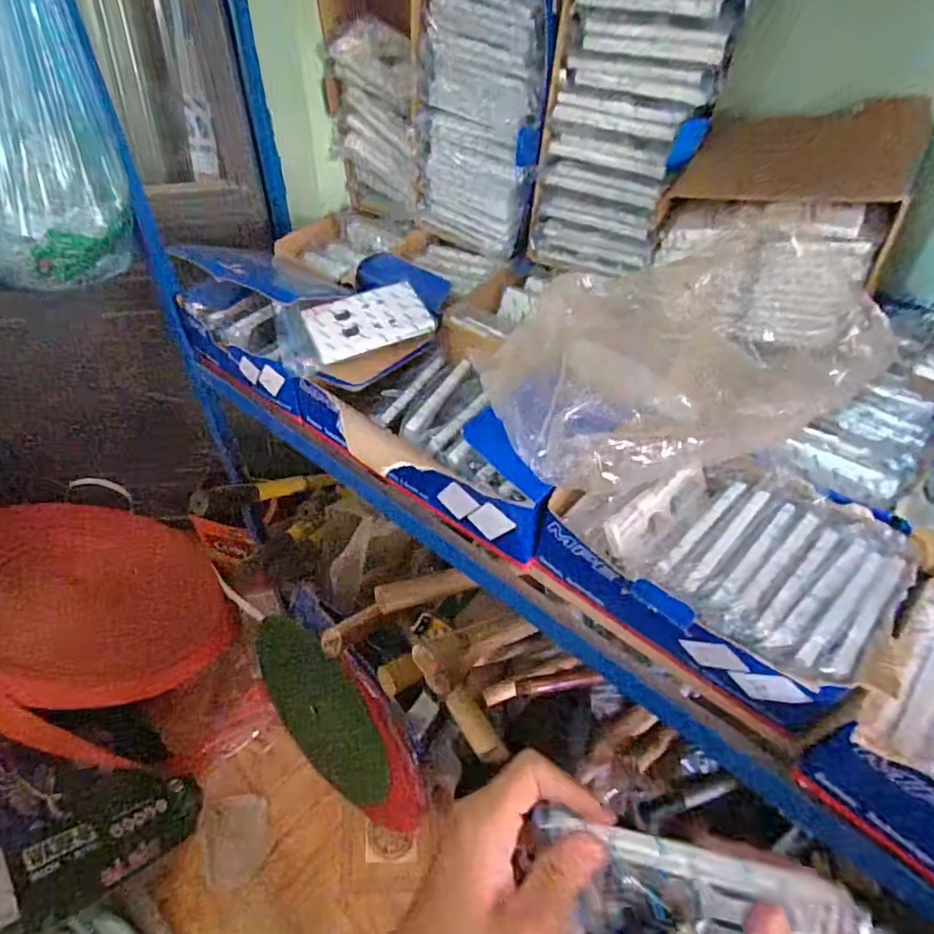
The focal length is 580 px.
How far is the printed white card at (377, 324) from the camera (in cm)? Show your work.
Opposite edges: (309, 338), (424, 304)
Real span: about 12.2 cm
Span in pixels = sqrt((424 - 309)^2 + (338 - 304)^2) = 120 px
Depth = focal length * real span / span in pixels = 580 * 12.2 / 120 = 59.0 cm
